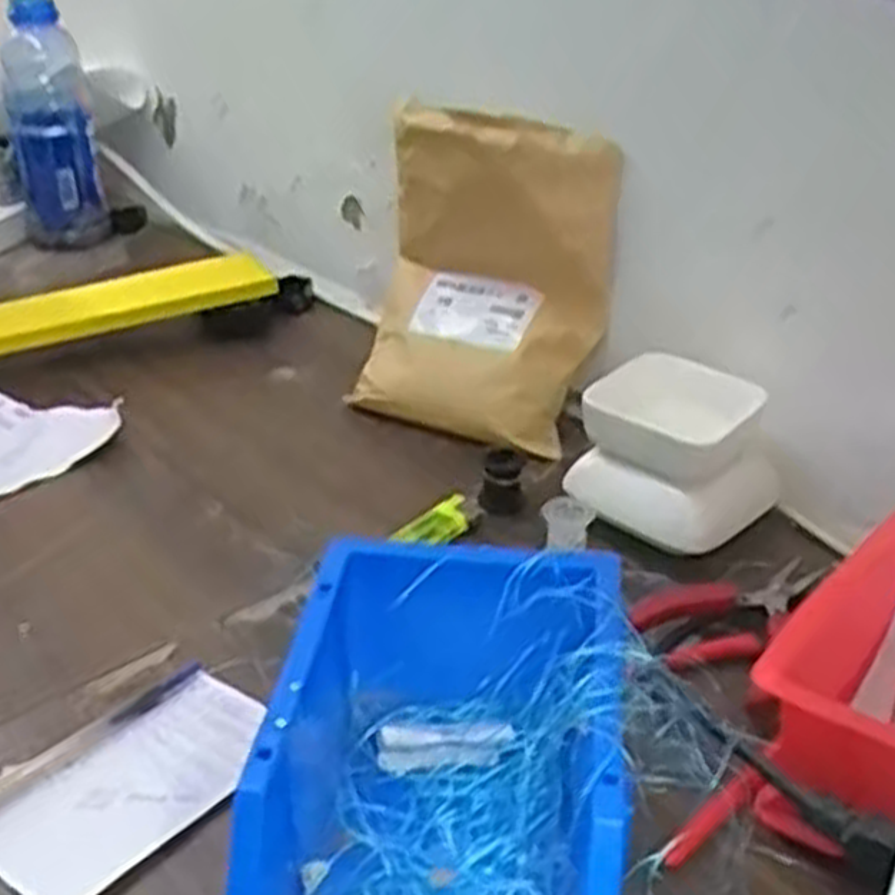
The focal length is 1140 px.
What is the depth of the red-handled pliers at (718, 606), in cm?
55.1
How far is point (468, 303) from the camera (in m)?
0.669
